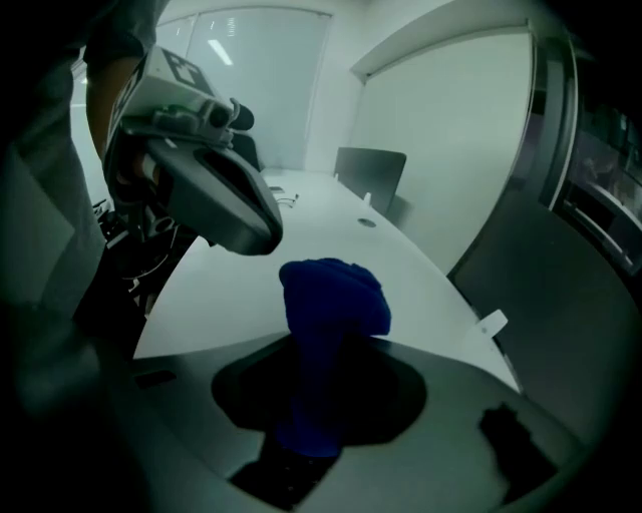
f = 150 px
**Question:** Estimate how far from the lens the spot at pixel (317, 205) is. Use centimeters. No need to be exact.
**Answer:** Approx. 56cm

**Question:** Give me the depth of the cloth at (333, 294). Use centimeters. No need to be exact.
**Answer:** Approx. 9cm

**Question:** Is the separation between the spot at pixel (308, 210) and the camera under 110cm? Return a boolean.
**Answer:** True

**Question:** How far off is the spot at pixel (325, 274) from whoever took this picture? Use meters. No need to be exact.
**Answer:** Approx. 0.10m

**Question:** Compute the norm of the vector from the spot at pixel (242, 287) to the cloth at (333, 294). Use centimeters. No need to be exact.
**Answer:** Approx. 19cm

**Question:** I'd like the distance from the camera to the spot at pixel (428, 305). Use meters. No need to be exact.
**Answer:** Approx. 0.25m

